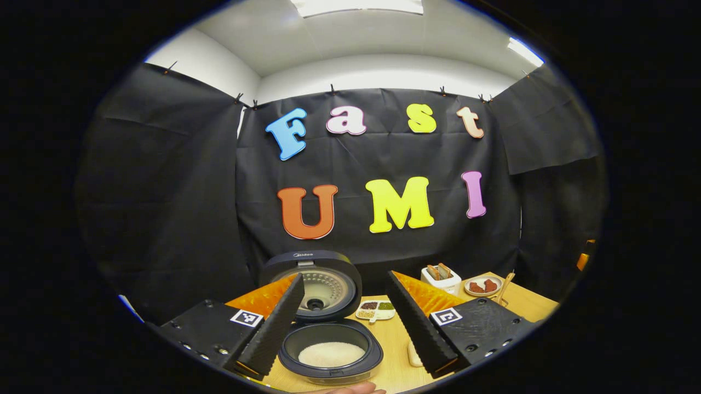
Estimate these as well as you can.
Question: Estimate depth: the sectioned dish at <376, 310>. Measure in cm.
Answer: 54.9 cm

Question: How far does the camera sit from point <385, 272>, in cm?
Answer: 76.9 cm

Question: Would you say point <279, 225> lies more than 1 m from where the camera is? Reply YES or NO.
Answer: NO

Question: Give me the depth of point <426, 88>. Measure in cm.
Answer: 89.9 cm

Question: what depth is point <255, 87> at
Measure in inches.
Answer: 48.5 in

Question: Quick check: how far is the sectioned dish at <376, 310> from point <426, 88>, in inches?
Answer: 58.4 in

